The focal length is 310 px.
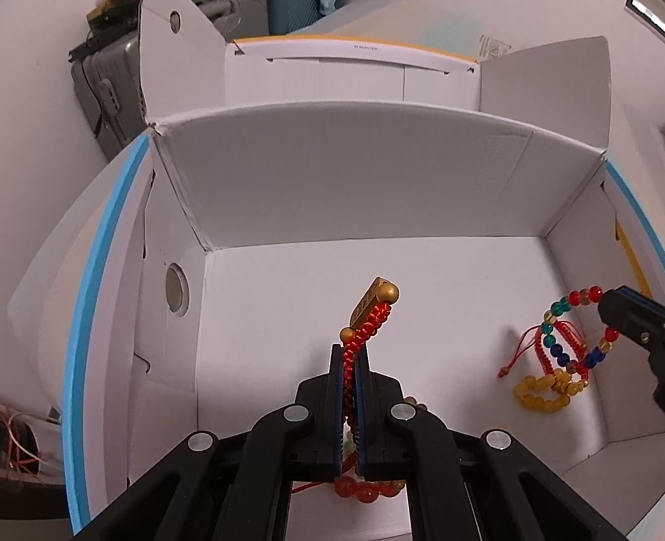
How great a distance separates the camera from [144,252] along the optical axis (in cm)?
13.6

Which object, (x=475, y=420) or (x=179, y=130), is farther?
(x=475, y=420)

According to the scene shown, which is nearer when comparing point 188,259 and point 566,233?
point 188,259

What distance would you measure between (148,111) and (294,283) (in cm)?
15.5

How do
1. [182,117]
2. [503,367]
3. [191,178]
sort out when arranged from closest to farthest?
1. [182,117]
2. [191,178]
3. [503,367]

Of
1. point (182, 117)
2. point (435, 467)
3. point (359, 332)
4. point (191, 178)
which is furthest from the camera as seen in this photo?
point (191, 178)

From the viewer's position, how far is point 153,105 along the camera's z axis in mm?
136

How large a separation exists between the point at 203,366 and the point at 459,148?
0.223m

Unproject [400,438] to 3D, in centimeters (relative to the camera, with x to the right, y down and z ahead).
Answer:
(1.7, 4.2, 6.7)

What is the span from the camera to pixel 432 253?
24.3 centimetres

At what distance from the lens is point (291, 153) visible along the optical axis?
0.168m

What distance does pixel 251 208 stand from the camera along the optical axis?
202mm

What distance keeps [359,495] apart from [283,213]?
0.191 metres

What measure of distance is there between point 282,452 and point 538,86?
14.96 inches

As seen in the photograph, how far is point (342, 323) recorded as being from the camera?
0.686 ft

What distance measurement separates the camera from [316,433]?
7.1cm

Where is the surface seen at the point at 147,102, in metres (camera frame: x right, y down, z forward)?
(-0.104, -0.094, 0.129)

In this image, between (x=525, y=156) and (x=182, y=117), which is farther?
(x=525, y=156)

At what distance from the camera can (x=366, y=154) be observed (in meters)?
0.175

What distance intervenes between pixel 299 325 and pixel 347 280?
0.164 feet

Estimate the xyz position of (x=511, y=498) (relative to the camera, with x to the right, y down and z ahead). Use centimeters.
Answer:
(3.5, 4.5, 4.0)

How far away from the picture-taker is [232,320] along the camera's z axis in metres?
0.207

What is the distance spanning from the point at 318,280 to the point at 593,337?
249 millimetres
